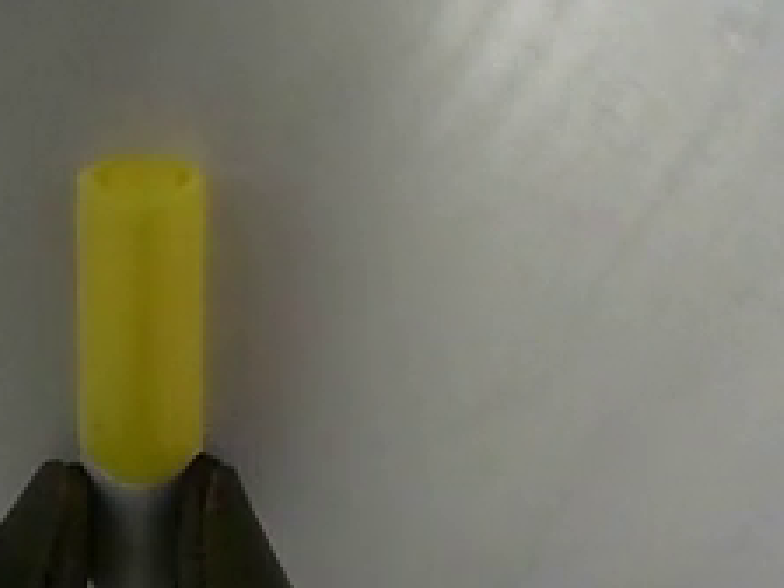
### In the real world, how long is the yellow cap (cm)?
3.2cm

